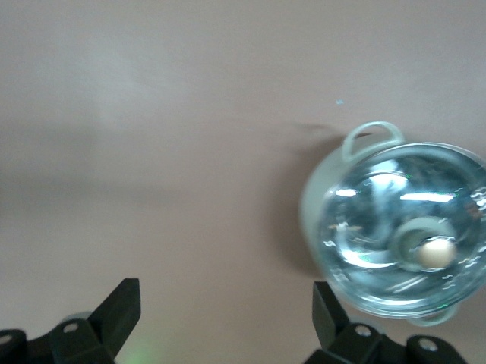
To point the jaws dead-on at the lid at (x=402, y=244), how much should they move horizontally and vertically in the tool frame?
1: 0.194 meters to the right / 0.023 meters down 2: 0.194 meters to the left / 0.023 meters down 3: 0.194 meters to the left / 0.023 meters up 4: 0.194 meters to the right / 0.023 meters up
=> 1
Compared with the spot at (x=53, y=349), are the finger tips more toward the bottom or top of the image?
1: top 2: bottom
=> 1
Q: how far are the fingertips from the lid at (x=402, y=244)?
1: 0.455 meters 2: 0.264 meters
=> 2
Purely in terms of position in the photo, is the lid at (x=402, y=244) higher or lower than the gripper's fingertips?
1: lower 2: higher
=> 2
